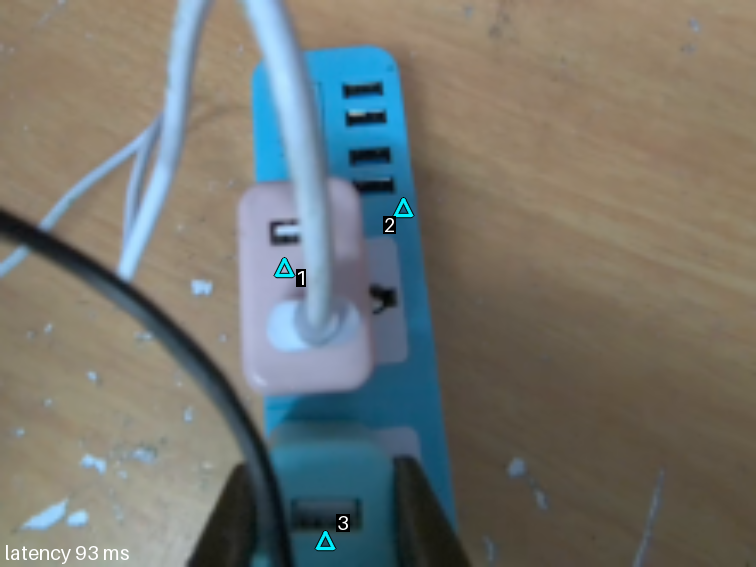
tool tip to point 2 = 7.5 cm
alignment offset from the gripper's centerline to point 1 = left 0.5 cm / up 3.9 cm
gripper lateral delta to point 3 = right 0.2 cm
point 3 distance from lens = 7.9 cm
